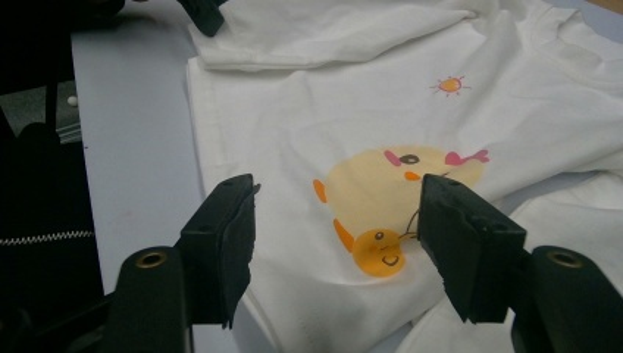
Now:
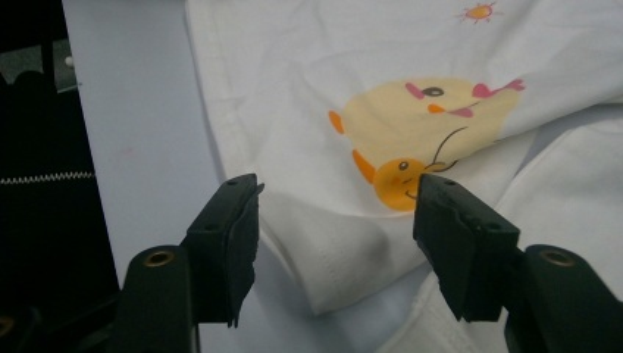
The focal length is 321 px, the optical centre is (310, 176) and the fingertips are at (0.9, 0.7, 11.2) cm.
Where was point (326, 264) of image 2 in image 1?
[306, 334]
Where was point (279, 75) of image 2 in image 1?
[270, 143]
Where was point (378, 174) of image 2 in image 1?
[356, 243]
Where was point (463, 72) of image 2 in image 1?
[436, 141]
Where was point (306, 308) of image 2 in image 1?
out of view
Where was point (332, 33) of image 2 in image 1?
[319, 102]
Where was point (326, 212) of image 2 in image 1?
[308, 280]
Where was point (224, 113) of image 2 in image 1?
[217, 180]
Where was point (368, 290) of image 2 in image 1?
out of view
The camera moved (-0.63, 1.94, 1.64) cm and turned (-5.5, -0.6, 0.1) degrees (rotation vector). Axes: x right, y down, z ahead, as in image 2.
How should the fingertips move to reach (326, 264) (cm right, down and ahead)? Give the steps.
Match in image 1: (306, 334)
Lens distortion: small
Without the rotation = (306, 334) rotated by (5.5, 0.6, -0.1) degrees = (310, 297)
Parallax in y = 297 − 264 = 33 px
Pixels from centre = 297 − 176 = 121 px
Depth = (focal length × move down − pixels from centre × move ahead) / parallax = (321 × 1.94 − 121 × 1.64) / 33 = (622.74 − 198.44) / 33 = 424.3 / 33 = 12.9 cm
Right of the camera = (x − centre x) × depth / focal length = (326 − 310) × 12.9 / 321 = 0.6 cm
Down from the camera = (y − centre y) × depth / focal length = (264 − 176) × 12.9 / 321 = 3.5 cm
Offset = (right, down, depth) − fingertips = (0.6, 3.5, 12.9) − (0.9, 0.7, 11.2) = (-0.3, 2.8, 1.7) cm
Is that point where the fingertips would close? no
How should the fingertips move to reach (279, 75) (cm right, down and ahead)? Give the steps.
Match in image 1: (270, 143)
Lens distortion: small
Without the rotation = (270, 143) rotated by (5.5, 0.6, -0.1) degrees = (273, 112)
Parallax in y = 112 − 75 = 37 px
Pixels from centre = 112 − 176 = -64 px
Depth = (focal length × move down − pixels from centre × move ahead) / parallax = (321 × 1.94 − (-64) × 1.64) / 37 = (622.74 − (-104.96)) / 37 = 727.7 / 37 = 19.7 cm
Right of the camera = (x − centre x) × depth / focal length = (279 − 310) × 19.7 / 321 = -1.9 cm
Down from the camera = (y − centre y) × depth / focal length = (75 − 176) × 19.7 / 321 = -6.2 cm
Offset = (right, down, depth) − fingertips = (-1.9, -6.2, 19.7) − (0.9, 0.7, 11.2) = (-2.8, -6.9, 8.5) cm
Is that point where the fingertips would close? no
